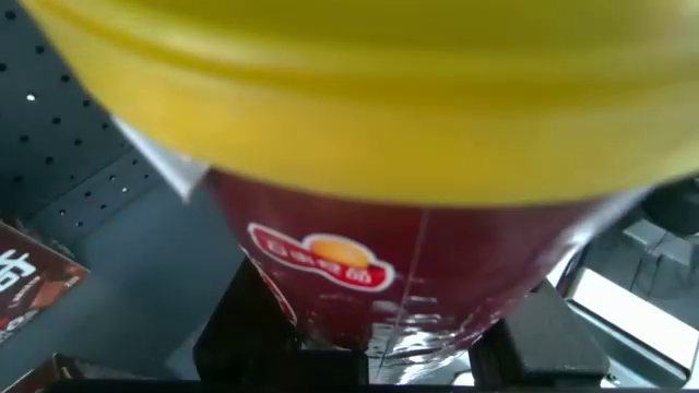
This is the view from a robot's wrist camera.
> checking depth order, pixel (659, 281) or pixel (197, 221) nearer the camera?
Pixel (197, 221).
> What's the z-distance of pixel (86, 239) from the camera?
Approx. 35.3 centimetres.
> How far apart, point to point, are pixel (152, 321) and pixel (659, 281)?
Approx. 55.8 centimetres.
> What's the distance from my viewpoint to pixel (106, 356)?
Approx. 29.7 centimetres.
